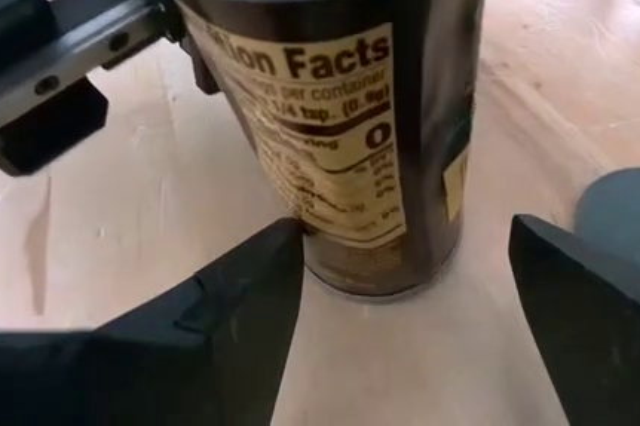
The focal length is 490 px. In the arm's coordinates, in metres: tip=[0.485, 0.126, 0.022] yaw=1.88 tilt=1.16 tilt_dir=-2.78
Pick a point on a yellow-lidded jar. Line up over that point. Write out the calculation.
Yellow-lidded jar: pixel (327, 86)
Spot straight below the gripper: (415, 241)
Gap right in the picture ≈ -0.011 m
Gap up in the picture ≈ -0.008 m (as if seen from straight overhead; perspective puts the point's pixel above the landing spot)
Picture right, in the arm's axes = (cos(yaw), sin(yaw)) = (cos(1.88), sin(1.88)) = (-0.304, 0.953)
Picture up, in the arm's axes = (-sin(yaw), cos(yaw)) = (-0.953, -0.304)
Move = gap right · picture right + gap up · picture up = -0.011 · (-0.304, 0.953) + (-0.008) · (-0.953, -0.304) = (0.011, -0.008) m
Goal = tip + move = (0.485, 0.126) + (0.011, -0.008) = (0.496, 0.118) m
Length of the move = √(0.011² + (-0.008)²) = 0.014 m
Lined up before moving (within 0.02 m)? 0.014 < 0.02, so yes
